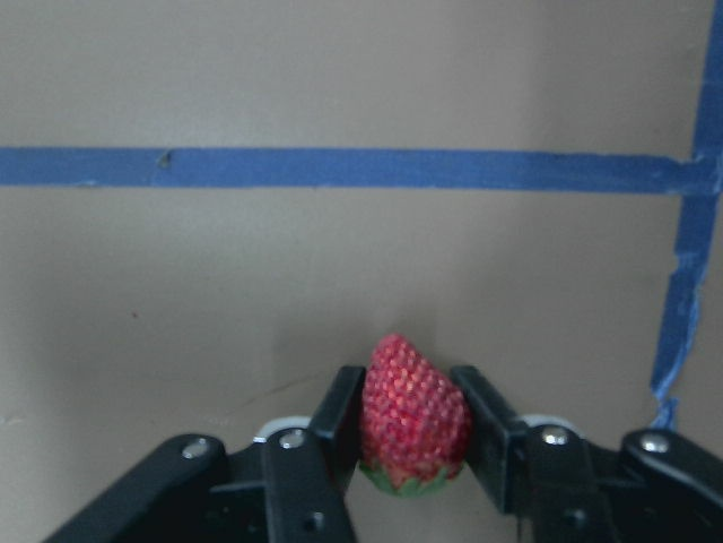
Seen from the camera, the strawberry located at column 415, row 408 lies at a depth of 0.13m.
The worktop located at column 226, row 294 lies at roughly 0.14m from the camera.
The picture puts point column 61, row 242 at a depth of 0.14m.
From where the picture was taken, point column 691, row 36 is about 0.13m away.
From the strawberry located at column 415, row 408 to the worktop located at column 226, row 294 it is 0.06m.
The estimated distance from point column 704, row 485 to point column 634, row 97 is 0.09m.
